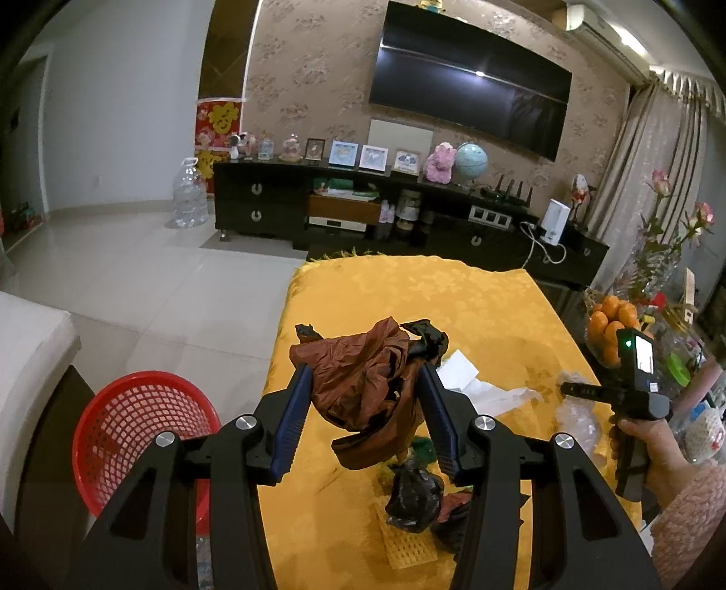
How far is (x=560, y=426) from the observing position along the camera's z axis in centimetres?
29.9

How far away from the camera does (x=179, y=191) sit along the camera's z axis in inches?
53.21

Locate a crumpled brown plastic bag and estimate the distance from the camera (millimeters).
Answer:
(367, 386), 101 millimeters

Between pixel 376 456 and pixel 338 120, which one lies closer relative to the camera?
pixel 376 456

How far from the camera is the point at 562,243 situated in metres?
1.292

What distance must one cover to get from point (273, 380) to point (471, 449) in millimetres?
289

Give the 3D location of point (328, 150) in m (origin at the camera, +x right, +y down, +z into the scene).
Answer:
(-0.167, -0.742, 1.229)

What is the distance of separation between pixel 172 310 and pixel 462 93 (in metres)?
1.764

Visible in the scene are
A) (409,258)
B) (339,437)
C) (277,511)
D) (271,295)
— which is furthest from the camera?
(271,295)

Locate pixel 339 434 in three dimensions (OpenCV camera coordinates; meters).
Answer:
(-0.025, 0.140, 0.272)

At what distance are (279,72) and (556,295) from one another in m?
1.754

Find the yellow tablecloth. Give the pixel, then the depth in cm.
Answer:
(408, 291), 51.5 cm

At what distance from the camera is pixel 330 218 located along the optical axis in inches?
53.21

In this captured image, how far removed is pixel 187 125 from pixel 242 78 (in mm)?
495

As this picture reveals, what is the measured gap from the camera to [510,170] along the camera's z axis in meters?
1.511

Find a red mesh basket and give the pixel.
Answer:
[136,422]

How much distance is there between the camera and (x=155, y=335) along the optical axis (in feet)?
2.574

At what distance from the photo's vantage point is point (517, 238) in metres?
1.281

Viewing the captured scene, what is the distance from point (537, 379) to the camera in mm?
373

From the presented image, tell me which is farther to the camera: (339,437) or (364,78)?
(364,78)
